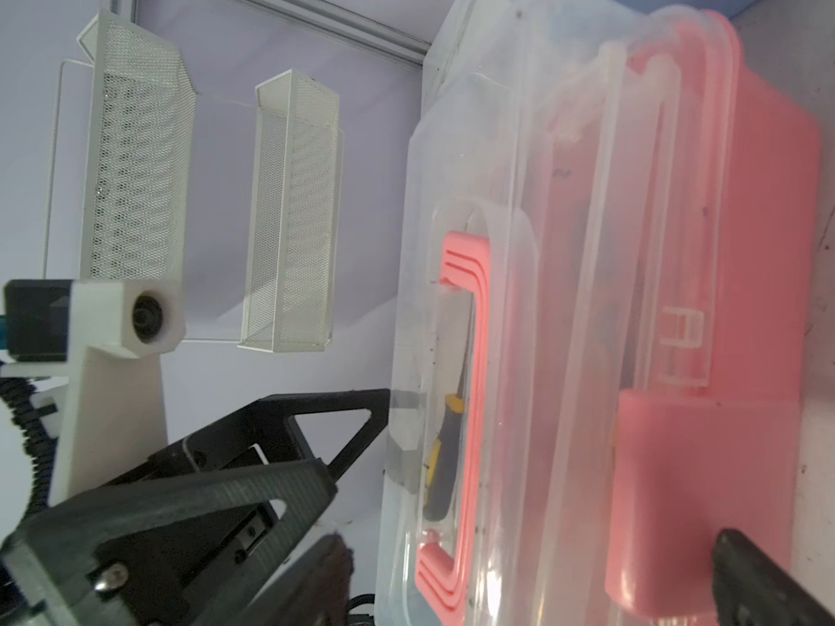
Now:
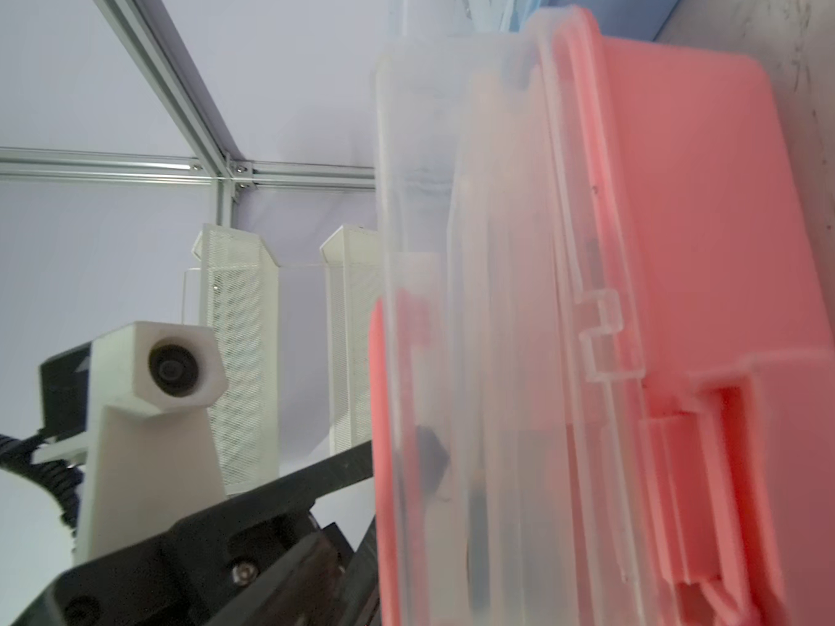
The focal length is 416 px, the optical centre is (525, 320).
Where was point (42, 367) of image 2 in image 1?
moved
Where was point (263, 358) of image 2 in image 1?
[170, 203]
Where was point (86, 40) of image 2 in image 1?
out of view
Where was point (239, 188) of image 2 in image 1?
out of view
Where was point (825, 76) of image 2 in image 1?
out of view
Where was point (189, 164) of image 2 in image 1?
out of view
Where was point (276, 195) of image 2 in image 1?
out of view
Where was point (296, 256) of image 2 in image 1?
[220, 85]
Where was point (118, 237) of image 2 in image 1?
out of view
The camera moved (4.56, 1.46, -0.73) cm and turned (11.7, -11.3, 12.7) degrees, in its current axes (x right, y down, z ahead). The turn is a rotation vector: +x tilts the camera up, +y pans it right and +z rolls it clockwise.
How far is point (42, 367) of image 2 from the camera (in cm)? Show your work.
Same point in image 1: it moved, so can't triangulate
Estimated depth ~ 15.0 cm
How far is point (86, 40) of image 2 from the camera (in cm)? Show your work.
Same point in image 1: out of view, so can't triangulate
Estimated depth ~ 48.3 cm
